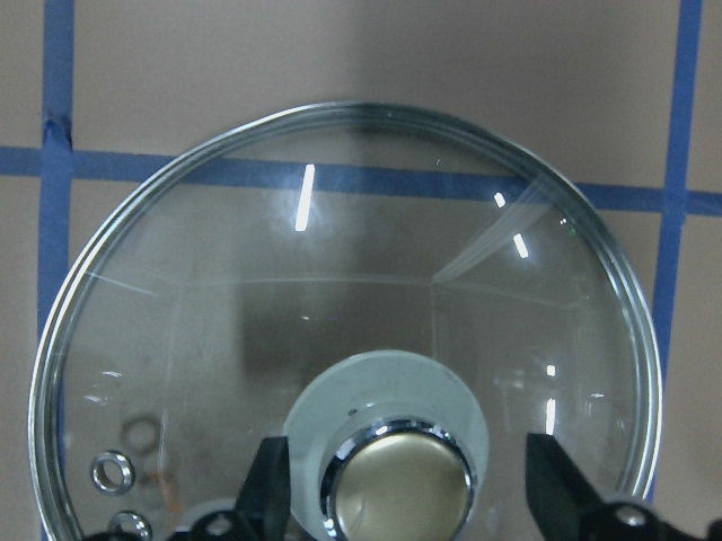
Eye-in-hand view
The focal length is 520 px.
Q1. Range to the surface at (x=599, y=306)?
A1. 21 cm.

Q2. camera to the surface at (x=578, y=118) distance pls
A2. 21 cm.

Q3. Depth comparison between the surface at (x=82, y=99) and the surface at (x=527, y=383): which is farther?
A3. The surface at (x=527, y=383).

